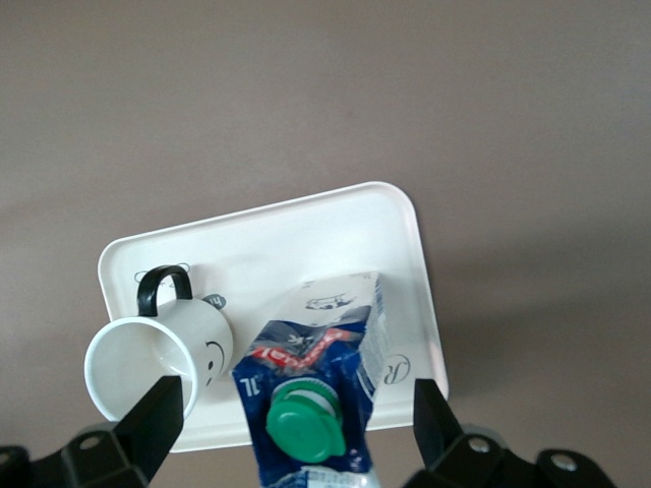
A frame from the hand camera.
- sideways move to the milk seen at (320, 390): Right 8 millimeters
